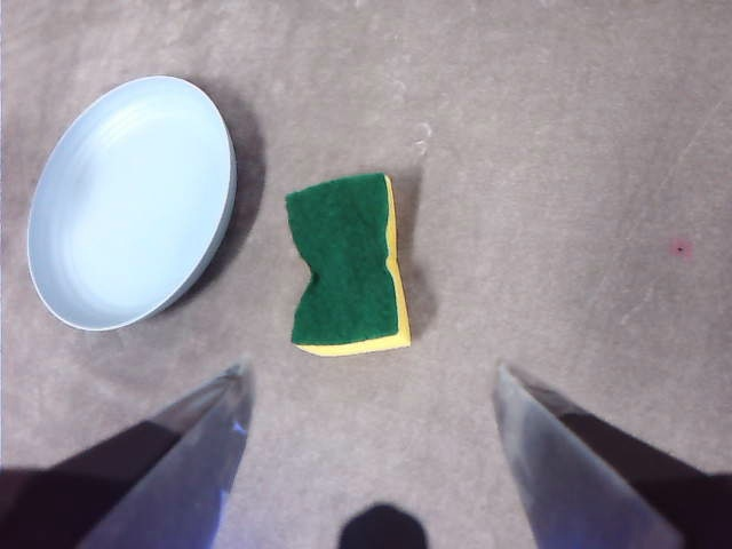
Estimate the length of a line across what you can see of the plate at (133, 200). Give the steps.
True size: about 20.4 cm
Edge pixels: (62, 320), (200, 91)
Apparent size = sqrt((200 - 62)^2 + (320 - 91)^2) = 267 px
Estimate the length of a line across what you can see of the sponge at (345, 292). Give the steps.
True size: about 10.3 cm
Edge pixels: (332, 180), (353, 354)
Apparent size = sqrt((353 - 332)^2 + (354 - 180)^2) = 175 px
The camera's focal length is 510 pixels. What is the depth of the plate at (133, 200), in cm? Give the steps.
Distance = focal length * true size / apparent size = 510 * 20.4 / 267 = 39.0 cm
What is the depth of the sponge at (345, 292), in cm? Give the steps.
Distance = focal length * true size / apparent size = 510 * 10.3 / 175 = 30.0 cm
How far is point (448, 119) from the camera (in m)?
0.330
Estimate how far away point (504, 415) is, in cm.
12.1
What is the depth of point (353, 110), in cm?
36.0
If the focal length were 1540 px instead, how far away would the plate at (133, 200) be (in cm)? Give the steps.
Distance = focal length * true size / apparent size = 1540 * 20.4 / 267 = 117.7 cm
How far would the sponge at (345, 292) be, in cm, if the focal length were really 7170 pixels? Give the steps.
Distance = focal length * true size / apparent size = 7170 * 10.3 / 175 = 422.0 cm
